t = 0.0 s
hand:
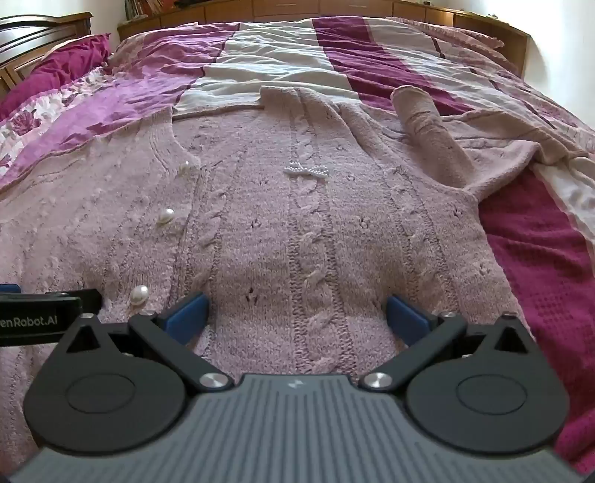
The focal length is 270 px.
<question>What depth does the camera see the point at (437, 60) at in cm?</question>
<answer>About 60 centimetres.</answer>
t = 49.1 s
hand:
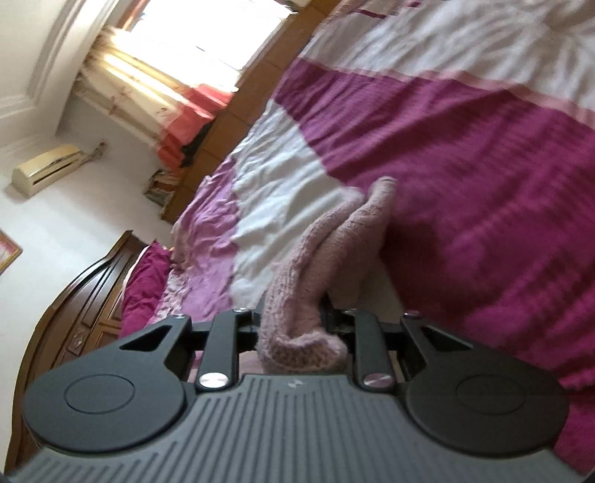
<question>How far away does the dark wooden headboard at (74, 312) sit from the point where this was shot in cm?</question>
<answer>Around 117 centimetres.</answer>
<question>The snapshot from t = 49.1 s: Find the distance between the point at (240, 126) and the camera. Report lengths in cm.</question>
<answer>219 centimetres from the camera.</answer>
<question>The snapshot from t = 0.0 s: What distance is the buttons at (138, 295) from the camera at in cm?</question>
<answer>It's roughly 14 centimetres from the lens.</answer>
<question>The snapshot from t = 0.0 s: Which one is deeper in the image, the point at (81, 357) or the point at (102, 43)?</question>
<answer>The point at (102, 43) is farther.</answer>
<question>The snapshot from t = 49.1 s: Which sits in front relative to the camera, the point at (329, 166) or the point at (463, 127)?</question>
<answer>The point at (463, 127) is nearer.</answer>
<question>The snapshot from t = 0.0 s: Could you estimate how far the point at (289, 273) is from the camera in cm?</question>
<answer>The depth is 15 centimetres.</answer>
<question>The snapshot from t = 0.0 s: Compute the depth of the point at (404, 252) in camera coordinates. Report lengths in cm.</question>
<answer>Around 16 centimetres.</answer>
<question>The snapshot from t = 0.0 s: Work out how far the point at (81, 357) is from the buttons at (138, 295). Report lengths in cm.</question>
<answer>About 10 centimetres apart.</answer>
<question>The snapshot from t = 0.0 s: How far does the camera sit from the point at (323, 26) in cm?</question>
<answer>79 centimetres or so.</answer>
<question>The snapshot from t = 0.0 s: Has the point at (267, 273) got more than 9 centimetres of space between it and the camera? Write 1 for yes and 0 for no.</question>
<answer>1</answer>
